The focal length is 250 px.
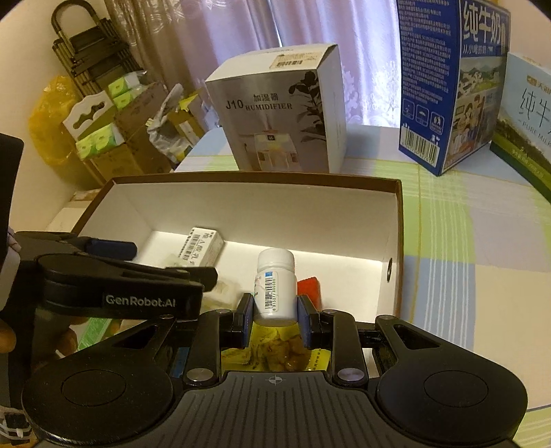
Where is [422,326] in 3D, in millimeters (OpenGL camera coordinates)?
(146, -87, -216)

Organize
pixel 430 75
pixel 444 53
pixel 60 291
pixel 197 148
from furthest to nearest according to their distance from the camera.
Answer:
pixel 197 148
pixel 430 75
pixel 444 53
pixel 60 291

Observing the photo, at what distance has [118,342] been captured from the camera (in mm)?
66

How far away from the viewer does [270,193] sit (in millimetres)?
229

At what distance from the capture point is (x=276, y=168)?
329 mm

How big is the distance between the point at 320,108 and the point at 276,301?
7.92 inches

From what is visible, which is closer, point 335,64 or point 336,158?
point 335,64

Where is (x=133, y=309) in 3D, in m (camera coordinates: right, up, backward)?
(-0.066, -0.033, -0.103)

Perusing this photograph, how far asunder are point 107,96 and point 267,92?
1.338m

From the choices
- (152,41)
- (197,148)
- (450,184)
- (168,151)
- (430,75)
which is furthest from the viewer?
(152,41)

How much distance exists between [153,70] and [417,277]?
182.3cm

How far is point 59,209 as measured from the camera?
1.162 meters

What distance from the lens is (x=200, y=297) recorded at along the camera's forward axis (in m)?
0.127

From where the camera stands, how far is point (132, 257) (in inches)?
8.94

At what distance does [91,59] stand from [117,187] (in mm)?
1541

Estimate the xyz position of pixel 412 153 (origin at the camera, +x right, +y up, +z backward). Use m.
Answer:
(0.217, 0.135, -0.353)

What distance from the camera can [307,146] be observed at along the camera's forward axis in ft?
0.931

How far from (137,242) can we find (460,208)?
1.536 ft

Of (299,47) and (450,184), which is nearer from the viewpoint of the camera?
(299,47)

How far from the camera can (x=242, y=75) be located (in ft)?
0.764

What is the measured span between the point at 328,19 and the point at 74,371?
135.8 centimetres

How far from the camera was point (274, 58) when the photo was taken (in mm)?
236
